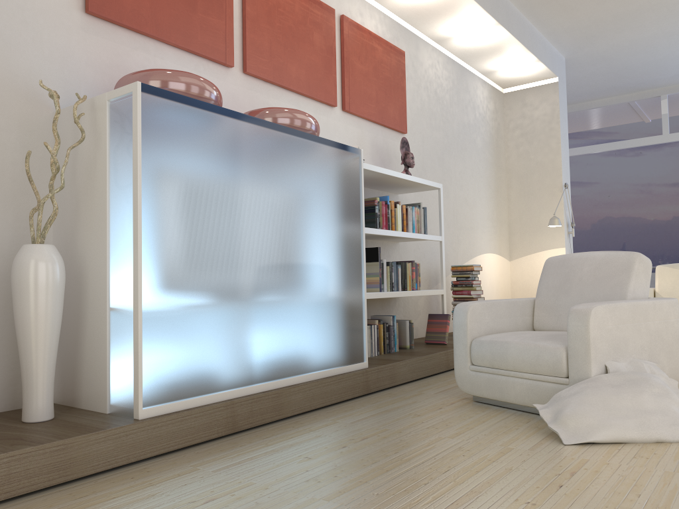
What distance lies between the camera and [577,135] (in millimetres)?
14423

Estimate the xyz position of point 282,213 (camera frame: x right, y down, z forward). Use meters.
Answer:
(-0.30, -0.22, 3.14)

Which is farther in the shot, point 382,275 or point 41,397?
point 382,275

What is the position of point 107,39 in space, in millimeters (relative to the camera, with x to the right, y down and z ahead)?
(-1227, -1136, 3103)

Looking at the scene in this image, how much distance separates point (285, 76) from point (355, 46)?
1.03 metres

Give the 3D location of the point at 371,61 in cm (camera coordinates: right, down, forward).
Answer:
(28, -169, 513)

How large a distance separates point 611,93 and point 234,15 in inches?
288

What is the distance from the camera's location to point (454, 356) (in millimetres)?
3503

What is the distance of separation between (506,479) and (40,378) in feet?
6.05

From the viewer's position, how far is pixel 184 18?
3.48m

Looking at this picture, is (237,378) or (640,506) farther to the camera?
(237,378)

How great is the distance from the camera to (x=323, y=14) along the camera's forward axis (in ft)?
15.1

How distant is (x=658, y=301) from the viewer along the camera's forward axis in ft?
10.2

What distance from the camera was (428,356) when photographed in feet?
14.1

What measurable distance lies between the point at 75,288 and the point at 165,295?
49 centimetres

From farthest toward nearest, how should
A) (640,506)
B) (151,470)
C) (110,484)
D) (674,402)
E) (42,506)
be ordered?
(674,402) → (151,470) → (110,484) → (42,506) → (640,506)

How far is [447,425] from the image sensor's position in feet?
9.37

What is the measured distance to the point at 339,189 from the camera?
3.57 meters

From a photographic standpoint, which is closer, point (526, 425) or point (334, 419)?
point (526, 425)

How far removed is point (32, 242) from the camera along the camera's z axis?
8.11 feet

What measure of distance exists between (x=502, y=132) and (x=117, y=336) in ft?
20.8

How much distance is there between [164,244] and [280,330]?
84 cm

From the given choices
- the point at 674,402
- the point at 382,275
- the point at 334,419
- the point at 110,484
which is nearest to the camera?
the point at 110,484
